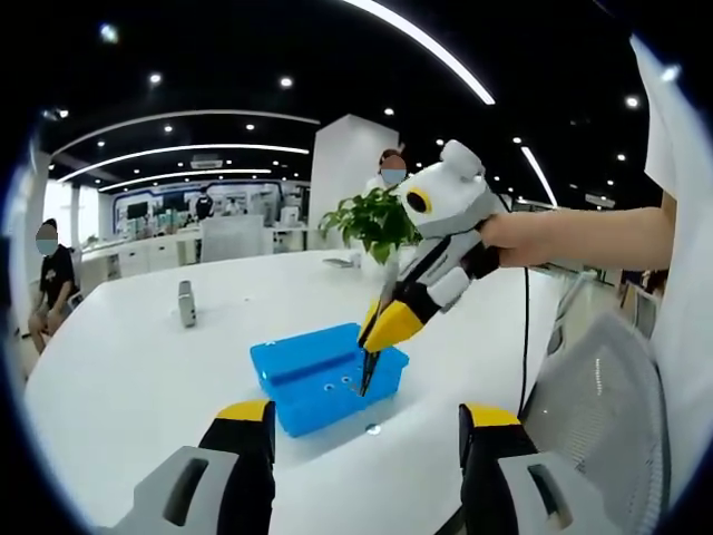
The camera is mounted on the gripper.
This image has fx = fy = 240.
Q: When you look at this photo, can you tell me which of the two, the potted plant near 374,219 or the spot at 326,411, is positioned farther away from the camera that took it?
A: the potted plant near 374,219
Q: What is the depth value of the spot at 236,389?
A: about 25.4cm
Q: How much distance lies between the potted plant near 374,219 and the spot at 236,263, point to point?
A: about 62.9cm
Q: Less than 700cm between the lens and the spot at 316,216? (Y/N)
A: Y
